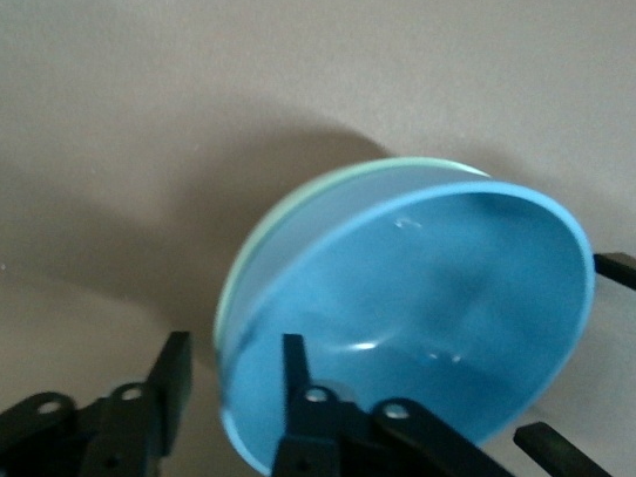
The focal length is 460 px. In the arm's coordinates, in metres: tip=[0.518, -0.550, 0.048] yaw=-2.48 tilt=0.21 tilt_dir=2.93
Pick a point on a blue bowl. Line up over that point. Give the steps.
Blue bowl: pixel (433, 281)
Spot straight below the gripper: (235, 376)
Error right in the image ≈ 0.093 m
Error up in the image ≈ 0.014 m
Image right, in the arm's axes = (cos(yaw), sin(yaw)) = (cos(-2.48), sin(-2.48)) = (-0.789, -0.614)
Image up, in the arm's axes = (-sin(yaw), cos(yaw)) = (0.614, -0.789)
Move = error right * image right + error up * image up = 0.093 * (-0.789, -0.614) + 0.014 * (0.614, -0.789) = (-0.065, -0.068) m
Target = tip + move = (0.518, -0.550) + (-0.065, -0.068) = (0.453, -0.618) m
Distance to move = sqrt((-0.065)^2 + (-0.068)^2) = 0.094 m
Lined up to begin with (within 0.02 m)? 0.094 >= 0.02, so no
